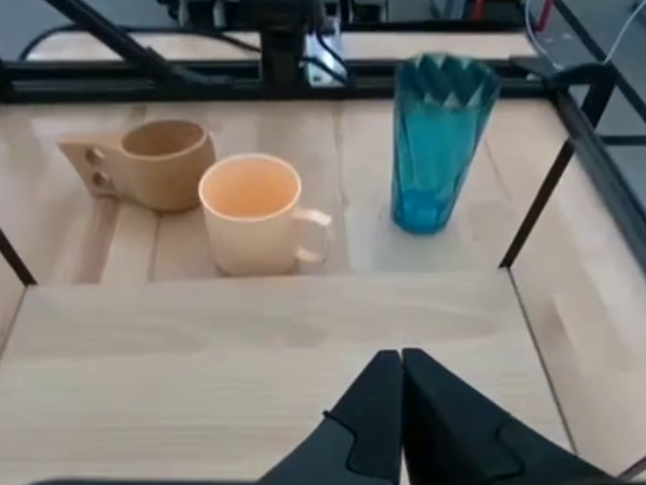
- A sideways reach starts at the tan mug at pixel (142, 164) and ends at the pale handle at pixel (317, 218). Which image direction is that, right or left?
- right
- Project the centers of the pale handle and the blue cup onto the image's horizontal axis. Which end of the resulting interval, left or right, comes from the blue cup?
- right
- Where would you grab the tan mug, its right or left side, to pull it in toward the middle of the image?
- right
- If this photo were flipped upside down, would the pale handle appear above the blue cup?
- yes
- Which edge of the photo, left or right, is the blue cup farther from?
- left
